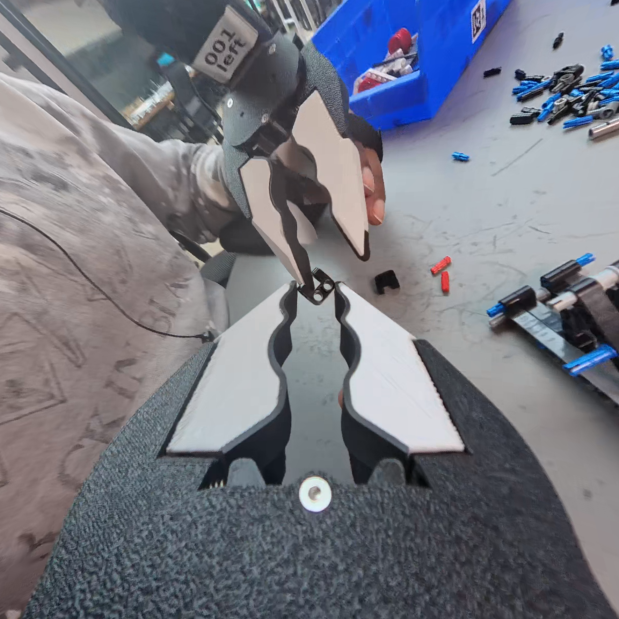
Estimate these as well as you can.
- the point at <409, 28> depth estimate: 47.1 cm
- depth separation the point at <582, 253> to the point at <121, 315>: 9.8 cm
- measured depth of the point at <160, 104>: 263.7 cm
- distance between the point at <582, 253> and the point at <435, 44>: 25.7 cm
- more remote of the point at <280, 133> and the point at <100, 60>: The point at <100, 60>
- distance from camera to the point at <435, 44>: 27.3 cm
